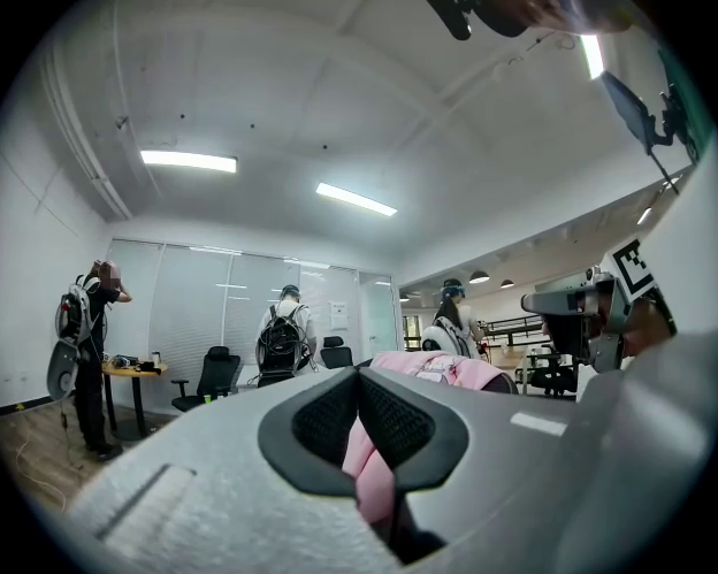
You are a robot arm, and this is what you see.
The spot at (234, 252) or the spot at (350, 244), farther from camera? As for the spot at (234, 252) and the spot at (350, 244), the farther away is the spot at (350, 244).
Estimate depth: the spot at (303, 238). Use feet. Relative to the camera, the spot at (303, 238) sits at a depth of 9.9 ft.
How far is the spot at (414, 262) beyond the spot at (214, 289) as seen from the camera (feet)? From the camera, the spot at (414, 262) is more distant than the spot at (214, 289) by 5.2 ft.
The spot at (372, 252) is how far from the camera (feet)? The estimated depth of the spot at (372, 252) from the camera is 12.5 ft.
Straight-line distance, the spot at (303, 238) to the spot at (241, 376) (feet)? A string stretched from the spot at (303, 238) to the spot at (241, 376) would measure 7.9 ft.
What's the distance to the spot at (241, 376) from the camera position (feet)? The distance between the lens and the spot at (241, 376) is 4.8 ft.
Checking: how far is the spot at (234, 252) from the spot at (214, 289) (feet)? The distance of the spot at (234, 252) from the spot at (214, 289) is about 2.1 ft.
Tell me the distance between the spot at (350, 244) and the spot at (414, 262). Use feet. The distance of the spot at (350, 244) from the spot at (414, 262) is about 4.7 ft.
